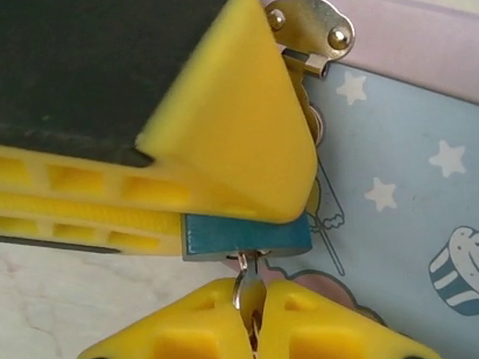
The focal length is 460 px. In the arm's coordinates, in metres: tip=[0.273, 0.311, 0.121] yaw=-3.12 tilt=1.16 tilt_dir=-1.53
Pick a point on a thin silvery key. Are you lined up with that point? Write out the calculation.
Thin silvery key: pixel (252, 290)
Spot straight below the gripper: (255, 308)
Error right in the image ≈ 0.000 m
Error up in the image ≈ -0.001 m
Image right, in the arm's axes = (cos(yaw), sin(yaw)) = (cos(-3.12), sin(-3.12)) = (-1.000, -0.022)
Image up, in the arm's axes = (-sin(yaw), cos(yaw)) = (0.022, -1.000)
Move = error right × image right + error up × image up = 0.000 × (-1.000, -0.022) + (-0.001) × (0.022, -1.000) = (0.000, 0.001) m
New position = tip + move = (0.273, 0.311) + (0.000, 0.001) = (0.273, 0.312) m
Length of the move = √(0.000² + 0.001²) = 0.001 m
Lined up (within 0.02 m)? 0.001 < 0.02, so yes
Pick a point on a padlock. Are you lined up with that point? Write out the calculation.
Padlock: pixel (245, 237)
Spot straight below the gripper: (255, 308)
Error right in the image ≈ -0.001 m
Error up in the image ≈ 0.006 m
Image right, in the arm's axes = (cos(yaw), sin(yaw)) = (cos(-3.12), sin(-3.12)) = (-1.000, -0.022)
Image up, in the arm's axes = (-sin(yaw), cos(yaw)) = (0.022, -1.000)
Move = error right × image right + error up × image up = -0.001 × (-1.000, -0.022) + 0.006 × (0.022, -1.000) = (0.001, -0.006) m
New position = tip + move = (0.273, 0.311) + (0.001, -0.006) = (0.274, 0.305) m
Length of the move = √(0.001² + (-0.006)²) = 0.006 m
Lined up (within 0.02 m)? 0.006 < 0.02, so yes
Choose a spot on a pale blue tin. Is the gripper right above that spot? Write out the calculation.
Pale blue tin: pixel (464, 192)
Spot straight below the gripper: (255, 308)
Error right in the image ≈ 0.041 m
Error up in the image ≈ 0.014 m
Image right, in the arm's axes = (cos(yaw), sin(yaw)) = (cos(-3.12), sin(-3.12)) = (-1.000, -0.022)
Image up, in the arm's axes = (-sin(yaw), cos(yaw)) = (0.022, -1.000)
Move = error right × image right + error up × image up = 0.041 × (-1.000, -0.022) + 0.014 × (0.022, -1.000) = (-0.041, -0.015) m
New position = tip + move = (0.273, 0.311) + (-0.041, -0.015) = (0.232, 0.296) m
Length of the move = √((-0.041)² + (-0.015)²) = 0.044 m
Lined up (within 0.02 m)? 0.044 ≥ 0.02, so no
